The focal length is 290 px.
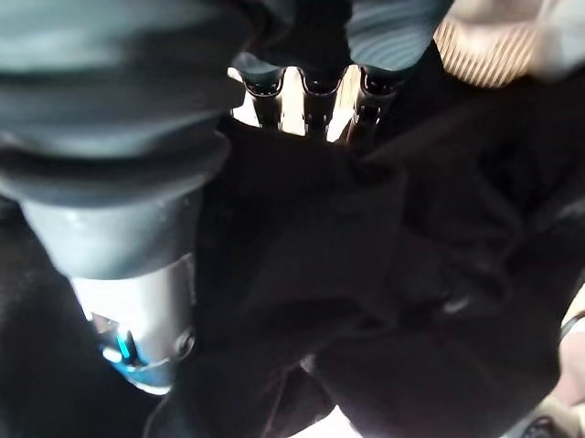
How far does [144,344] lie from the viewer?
0.073 metres

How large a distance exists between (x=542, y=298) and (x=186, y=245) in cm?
16.4

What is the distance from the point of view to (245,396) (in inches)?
3.09

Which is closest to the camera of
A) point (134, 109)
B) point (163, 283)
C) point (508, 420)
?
point (134, 109)

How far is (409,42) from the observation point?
7.9cm

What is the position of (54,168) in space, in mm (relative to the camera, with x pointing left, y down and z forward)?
(37, -11, 48)

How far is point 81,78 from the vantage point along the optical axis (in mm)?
41

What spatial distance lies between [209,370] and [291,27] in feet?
0.294

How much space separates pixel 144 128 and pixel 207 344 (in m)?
0.059

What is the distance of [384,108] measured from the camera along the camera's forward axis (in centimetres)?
11.4

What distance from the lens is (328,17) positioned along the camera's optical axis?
69mm

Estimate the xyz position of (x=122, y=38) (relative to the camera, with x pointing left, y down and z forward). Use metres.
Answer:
(0.022, -0.027, 0.040)

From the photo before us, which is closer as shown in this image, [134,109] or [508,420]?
[134,109]

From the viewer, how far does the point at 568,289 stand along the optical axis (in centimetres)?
13.4

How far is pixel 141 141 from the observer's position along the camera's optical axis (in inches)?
1.94

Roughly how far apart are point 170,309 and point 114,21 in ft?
0.189

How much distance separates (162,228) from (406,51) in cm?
8.3

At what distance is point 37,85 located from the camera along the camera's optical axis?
0.041 meters

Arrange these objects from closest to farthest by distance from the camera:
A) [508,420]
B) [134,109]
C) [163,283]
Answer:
[134,109] → [163,283] → [508,420]

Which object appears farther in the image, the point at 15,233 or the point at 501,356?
the point at 501,356

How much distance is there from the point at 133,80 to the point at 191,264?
0.137ft

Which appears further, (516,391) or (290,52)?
(516,391)

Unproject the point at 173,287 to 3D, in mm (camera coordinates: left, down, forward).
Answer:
(25, 13, 69)
